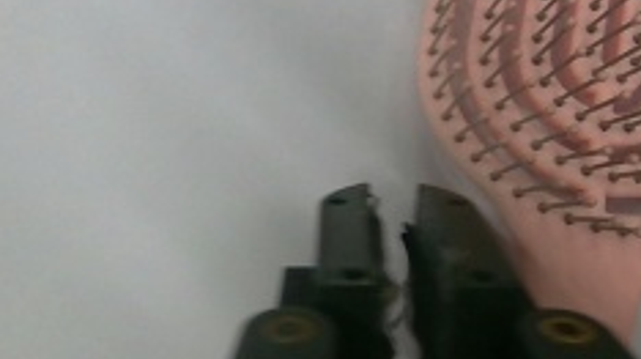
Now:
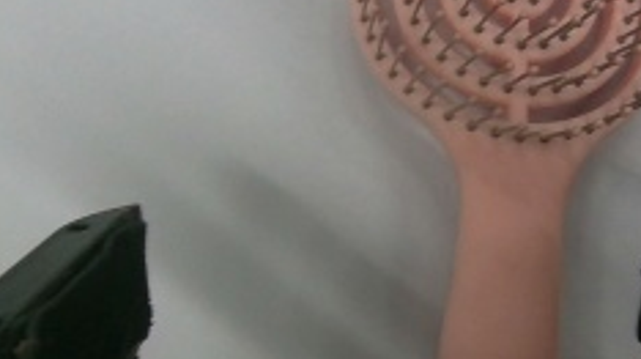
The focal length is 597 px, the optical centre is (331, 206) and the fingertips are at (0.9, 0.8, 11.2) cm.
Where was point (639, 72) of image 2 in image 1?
out of view
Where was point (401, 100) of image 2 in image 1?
[466, 166]
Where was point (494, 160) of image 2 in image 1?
[565, 247]
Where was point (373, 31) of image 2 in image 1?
[443, 91]
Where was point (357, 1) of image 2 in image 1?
[427, 54]
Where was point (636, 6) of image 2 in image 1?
out of view
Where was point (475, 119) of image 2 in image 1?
[548, 202]
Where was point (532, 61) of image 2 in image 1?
[614, 146]
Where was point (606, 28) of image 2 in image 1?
out of view
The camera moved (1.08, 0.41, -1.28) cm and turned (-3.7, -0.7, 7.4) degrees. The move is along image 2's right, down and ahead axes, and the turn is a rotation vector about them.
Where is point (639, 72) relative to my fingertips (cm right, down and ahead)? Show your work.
In image 1: out of view, so can't triangulate
Estimated depth ≈ 12.1 cm
Right of the camera = (x − centre x) × depth / focal length = (639 − 331) × 12.1 / 597 = 6.2 cm
Down from the camera = (y − centre y) × depth / focal length = (72 − 206) × 12.1 / 597 = -2.7 cm
Offset = (right, down, depth) − fingertips = (6.2, -2.7, 12.1) − (0.9, 0.8, 11.2) = (5.3, -3.5, 0.9) cm
Is that point where the fingertips would close? no
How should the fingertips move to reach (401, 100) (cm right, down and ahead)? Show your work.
In image 1: (466, 166)
Lens distortion: small
With the camera's turn undone = (466, 166) rotated by (3.7, 0.7, -7.4) degrees = (466, 109)
Disparity in x = 466 − 401 = 65 px
Pixels from centre = 466 − 331 = 135 px
Depth = (focal length × move right − pixels from centre × move ahead) / disparity = (597 × 1.08 − 135 × (-1.28)) / 65 = (644.76 − (-172.8)) / 65 = 817.56 / 65 = 12.6 cm
Right of the camera = (x − centre x) × depth / focal length = (401 − 331) × 12.6 / 597 = 1.5 cm
Down from the camera = (y − centre y) × depth / focal length = (100 − 206) × 12.6 / 597 = -2.2 cm
Offset = (right, down, depth) − fingertips = (1.5, -2.2, 12.6) − (0.9, 0.8, 11.2) = (0.6, -3.0, 1.4) cm
Is that point where the fingertips would close? no
